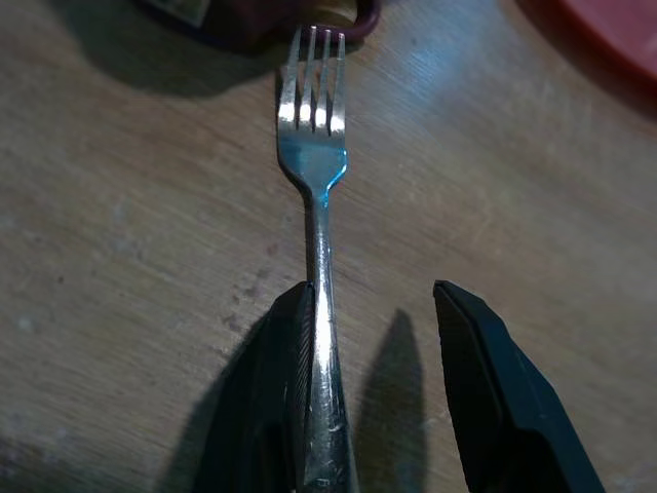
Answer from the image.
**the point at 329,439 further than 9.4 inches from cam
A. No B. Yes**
A.

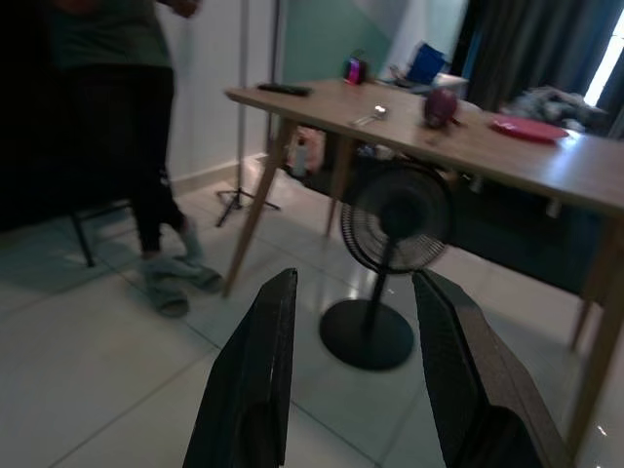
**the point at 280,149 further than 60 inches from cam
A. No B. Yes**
A.

